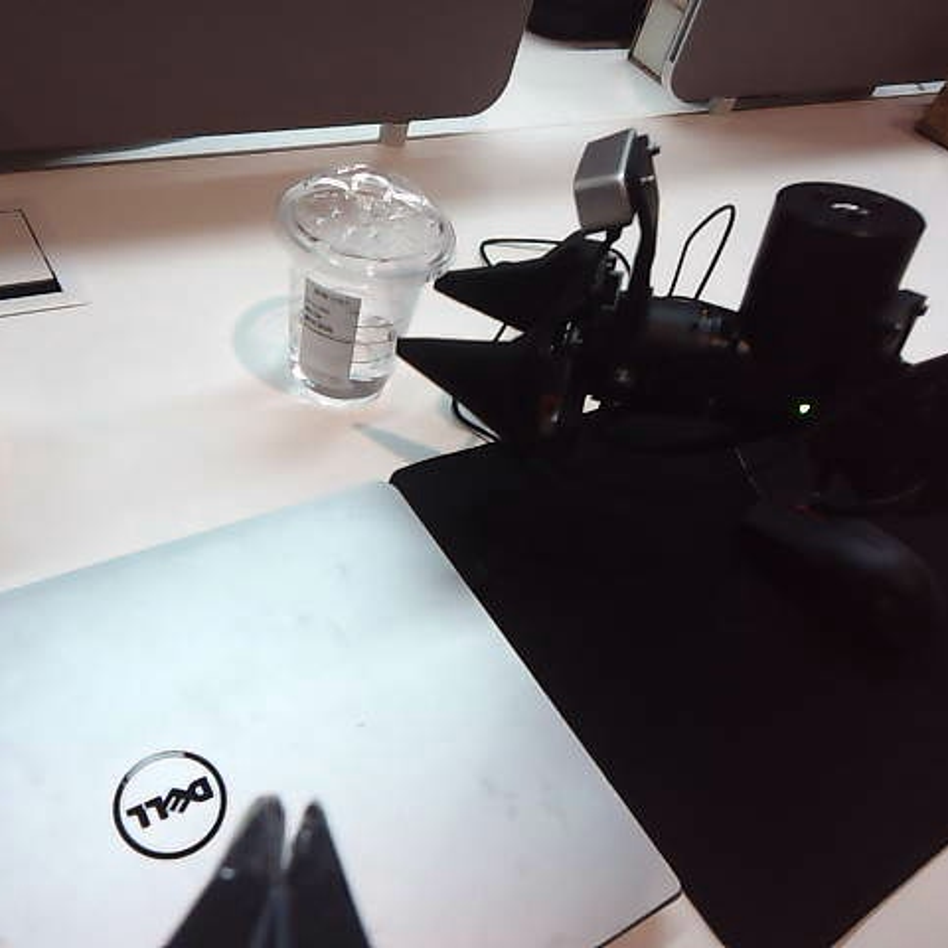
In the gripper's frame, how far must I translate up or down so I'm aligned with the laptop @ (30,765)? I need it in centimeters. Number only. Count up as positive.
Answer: -17.6
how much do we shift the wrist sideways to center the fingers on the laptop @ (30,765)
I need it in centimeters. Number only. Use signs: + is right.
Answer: -12.1
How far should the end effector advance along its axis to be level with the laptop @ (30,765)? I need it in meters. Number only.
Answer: 0.174
